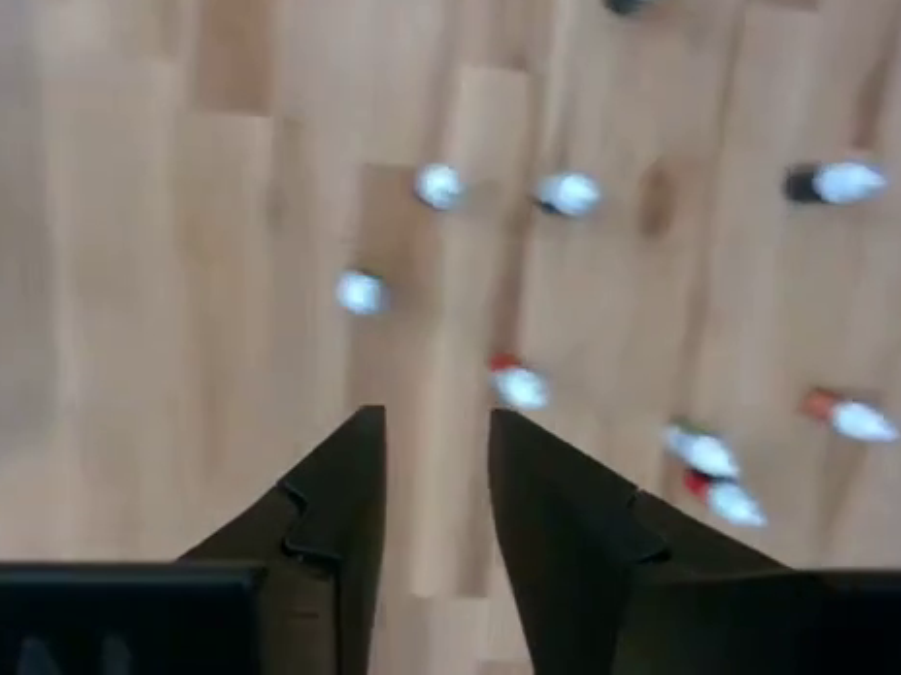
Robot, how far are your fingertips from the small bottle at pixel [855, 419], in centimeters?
30.3 centimeters

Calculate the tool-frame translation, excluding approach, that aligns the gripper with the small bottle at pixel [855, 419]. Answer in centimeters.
right by 22.3 centimeters, down by 9.3 centimeters

